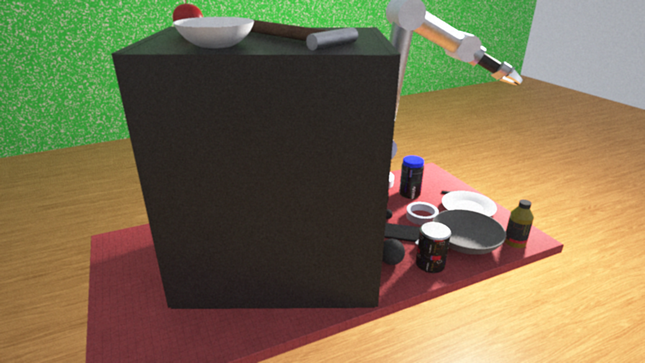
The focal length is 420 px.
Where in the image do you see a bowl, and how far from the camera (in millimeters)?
(214,34), 694 millimeters

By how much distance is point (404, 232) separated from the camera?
1.201 metres

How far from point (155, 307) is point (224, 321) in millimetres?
167

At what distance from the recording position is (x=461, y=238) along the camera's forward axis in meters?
1.185

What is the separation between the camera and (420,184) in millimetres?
1364

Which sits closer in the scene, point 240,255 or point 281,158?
point 281,158

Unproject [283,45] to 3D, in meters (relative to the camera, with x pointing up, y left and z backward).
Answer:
(0.248, 0.070, -0.765)

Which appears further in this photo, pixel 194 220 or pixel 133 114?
pixel 194 220

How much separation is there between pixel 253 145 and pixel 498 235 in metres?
0.753

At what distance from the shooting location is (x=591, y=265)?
7.659ft

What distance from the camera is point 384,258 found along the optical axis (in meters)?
1.057

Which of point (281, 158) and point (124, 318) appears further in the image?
point (124, 318)

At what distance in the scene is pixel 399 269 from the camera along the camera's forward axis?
42.08 inches

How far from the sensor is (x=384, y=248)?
1.058 meters

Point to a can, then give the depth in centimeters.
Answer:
(432,247), 101.5 centimeters

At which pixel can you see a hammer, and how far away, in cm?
[302,32], 78.2 cm

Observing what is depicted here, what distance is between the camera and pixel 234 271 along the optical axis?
898 mm

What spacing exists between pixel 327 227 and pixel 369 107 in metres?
0.260

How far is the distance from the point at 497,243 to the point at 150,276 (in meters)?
0.904

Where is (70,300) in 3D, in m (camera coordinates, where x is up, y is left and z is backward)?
(-0.586, 1.238, -2.073)
